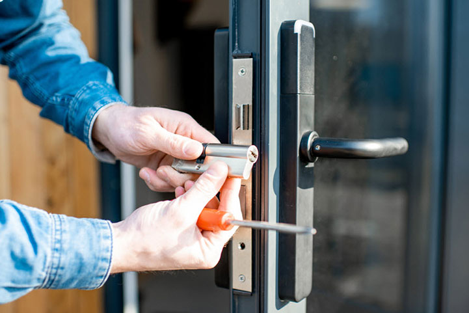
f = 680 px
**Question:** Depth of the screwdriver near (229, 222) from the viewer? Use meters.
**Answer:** 0.638

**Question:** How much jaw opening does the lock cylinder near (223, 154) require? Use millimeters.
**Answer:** 32

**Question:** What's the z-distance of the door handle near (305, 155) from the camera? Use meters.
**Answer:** 0.667

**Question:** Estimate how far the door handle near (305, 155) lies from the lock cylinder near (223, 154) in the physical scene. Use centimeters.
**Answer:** 8.0

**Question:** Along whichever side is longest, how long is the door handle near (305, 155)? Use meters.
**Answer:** 0.270

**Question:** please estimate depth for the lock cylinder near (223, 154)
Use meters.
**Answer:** 0.665

